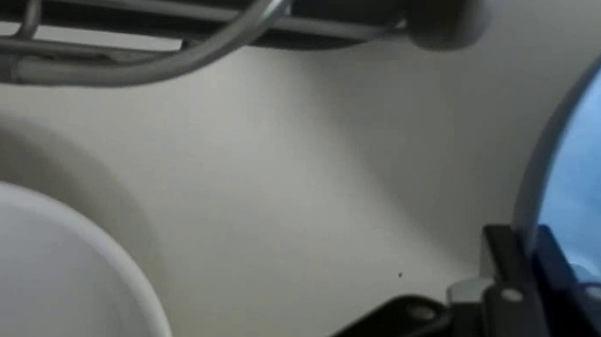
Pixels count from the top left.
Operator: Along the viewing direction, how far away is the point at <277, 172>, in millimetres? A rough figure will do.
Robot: 251
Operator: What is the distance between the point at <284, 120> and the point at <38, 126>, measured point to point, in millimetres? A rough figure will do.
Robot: 91
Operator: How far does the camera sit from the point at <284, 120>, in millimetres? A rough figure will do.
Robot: 247
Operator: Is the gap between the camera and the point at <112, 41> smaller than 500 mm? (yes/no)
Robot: yes
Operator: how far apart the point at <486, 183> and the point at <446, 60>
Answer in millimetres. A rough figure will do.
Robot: 50
